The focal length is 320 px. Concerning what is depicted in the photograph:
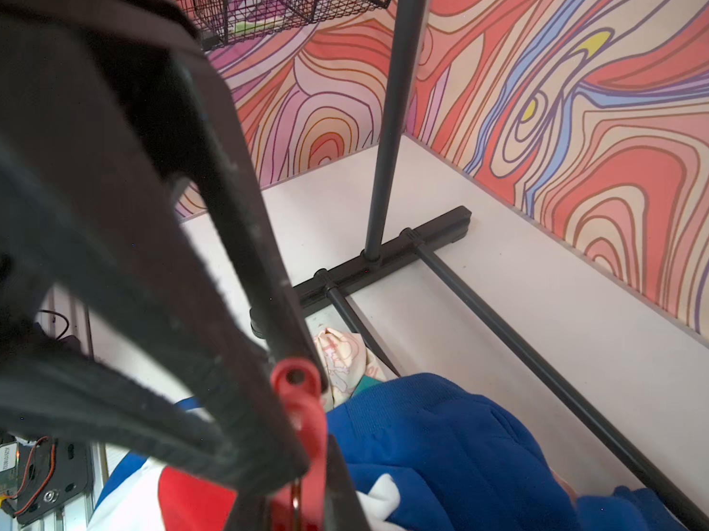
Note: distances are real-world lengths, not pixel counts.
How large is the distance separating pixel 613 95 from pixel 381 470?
55.7 cm

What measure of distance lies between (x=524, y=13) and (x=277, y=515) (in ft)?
2.249

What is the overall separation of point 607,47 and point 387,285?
40.9 centimetres

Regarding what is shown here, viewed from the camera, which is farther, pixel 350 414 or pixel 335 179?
pixel 335 179

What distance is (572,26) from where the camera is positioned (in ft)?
1.680

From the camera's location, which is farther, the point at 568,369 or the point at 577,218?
the point at 577,218

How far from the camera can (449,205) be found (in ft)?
2.068

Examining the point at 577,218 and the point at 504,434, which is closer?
the point at 504,434

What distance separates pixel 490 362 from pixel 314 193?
0.397 m

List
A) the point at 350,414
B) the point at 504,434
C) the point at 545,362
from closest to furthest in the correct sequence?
the point at 504,434, the point at 350,414, the point at 545,362

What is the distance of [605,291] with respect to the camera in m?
0.540

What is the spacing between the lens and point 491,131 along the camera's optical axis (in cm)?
65.6

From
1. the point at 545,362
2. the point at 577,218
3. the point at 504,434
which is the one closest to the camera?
the point at 504,434

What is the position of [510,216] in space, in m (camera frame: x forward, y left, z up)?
(0.626, -0.267, 0.081)

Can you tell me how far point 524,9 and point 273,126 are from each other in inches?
17.19

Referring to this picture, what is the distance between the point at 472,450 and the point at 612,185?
496mm

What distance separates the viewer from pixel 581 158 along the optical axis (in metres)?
0.562

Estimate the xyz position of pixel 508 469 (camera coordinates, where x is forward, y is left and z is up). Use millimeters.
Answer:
(205, -88, -111)

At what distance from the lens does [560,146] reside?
1.898 feet

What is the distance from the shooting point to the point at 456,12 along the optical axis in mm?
625

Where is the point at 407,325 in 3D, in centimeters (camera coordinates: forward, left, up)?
(46.7, -6.9, -7.8)

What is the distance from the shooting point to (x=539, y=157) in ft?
1.995

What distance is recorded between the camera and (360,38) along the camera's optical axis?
24.82 inches
